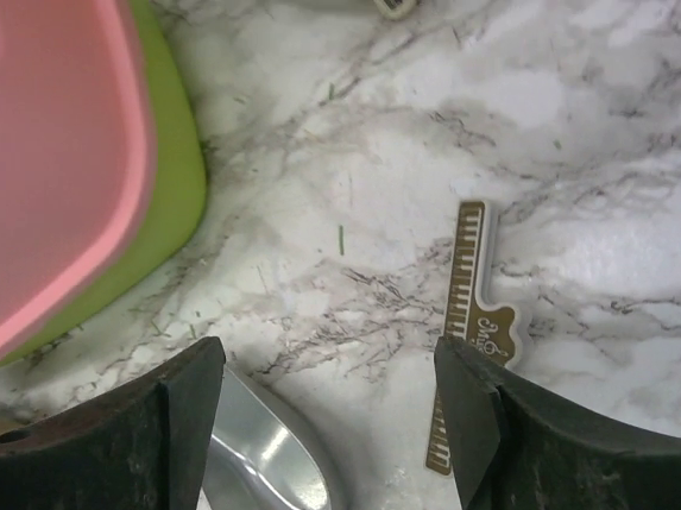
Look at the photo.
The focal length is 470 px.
Q1. To move the grey metal scoop near (272,486) onto the spot of the marble near (577,113) by the shortest path, which way does it go in the image, left or right?
A1. right

Q2. Cutting the photo along a vertical line between the marble near (577,113) and the grey metal scoop near (272,486), which half, left or right, would the marble near (577,113) end up in?
A2. right

